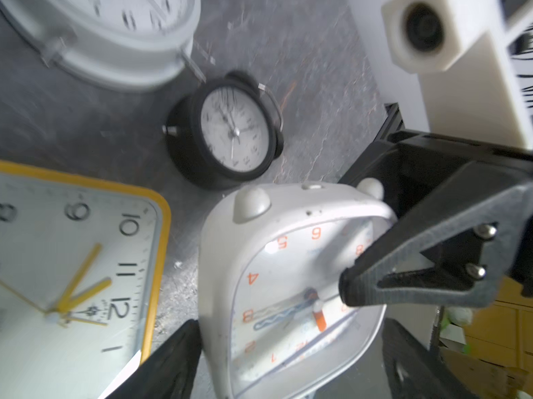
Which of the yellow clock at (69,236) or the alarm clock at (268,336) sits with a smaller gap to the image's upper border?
the yellow clock
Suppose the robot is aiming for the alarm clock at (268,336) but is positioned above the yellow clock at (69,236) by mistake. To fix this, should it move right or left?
right
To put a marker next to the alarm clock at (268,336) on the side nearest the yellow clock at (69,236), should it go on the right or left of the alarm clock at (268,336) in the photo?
left
